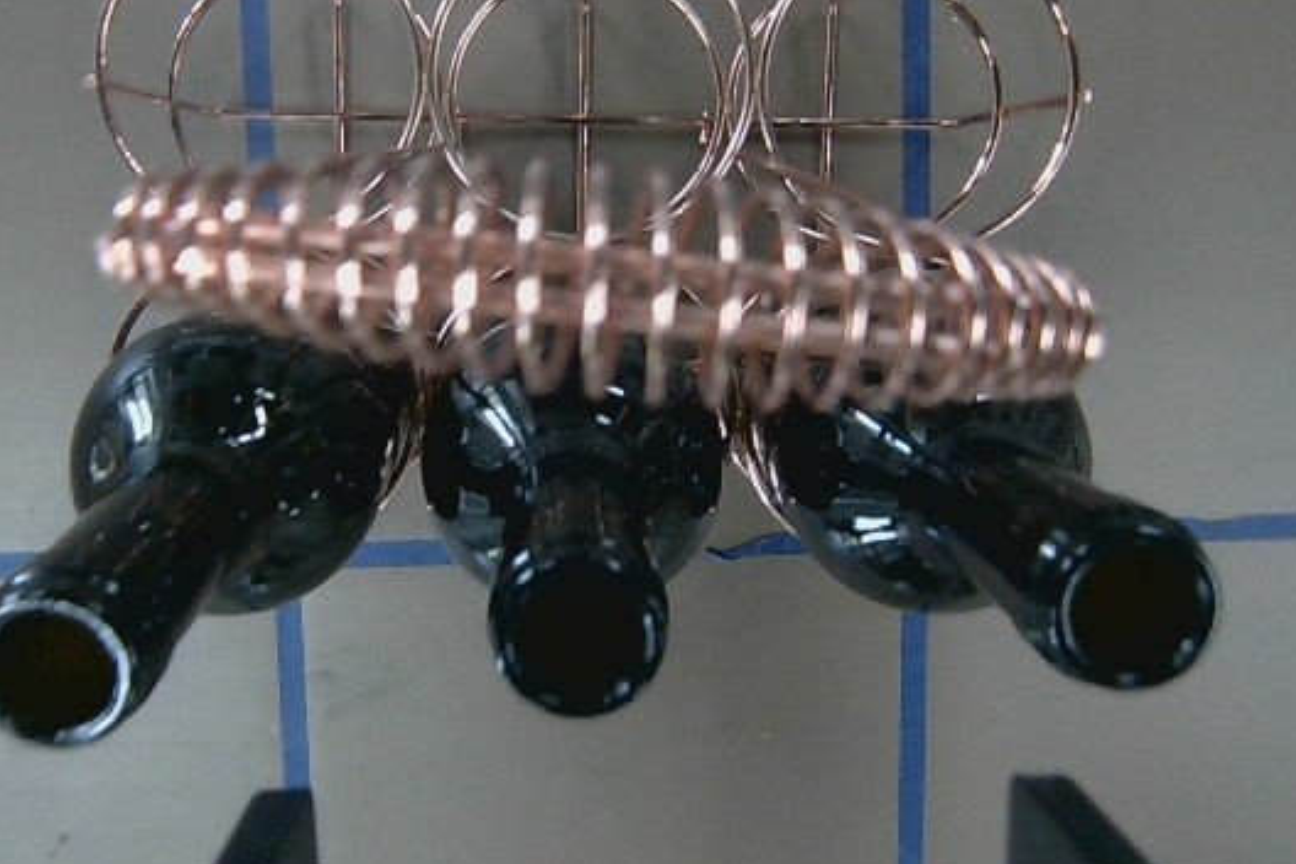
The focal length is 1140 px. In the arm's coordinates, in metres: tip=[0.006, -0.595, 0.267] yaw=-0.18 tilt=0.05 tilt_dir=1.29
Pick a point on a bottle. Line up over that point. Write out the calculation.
Bottle: pixel (261, 450)
Going straight down, the gripper lands at: (600, 501)
Error right in the picture ≈ -0.075 m
Error up in the picture ≈ 0.042 m
Picture right, in the arm's axes = (cos(yaw), sin(yaw)) = (cos(-0.18), sin(-0.18)) = (0.984, -0.179)
Picture up, in the arm's axes = (-sin(yaw), cos(yaw)) = (0.179, 0.984)
Move = error right × picture right + error up × picture up = -0.075 × (0.984, -0.179) + 0.042 × (0.179, 0.984) = (-0.066, 0.055) m
New position = tip + move = (0.006, -0.595) + (-0.066, 0.055) = (-0.060, -0.540) m
Length of the move = √((-0.066)² + 0.055²) = 0.086 m
Lined up to begin with (within 0.02 m)? 0.086 ≥ 0.02, so no
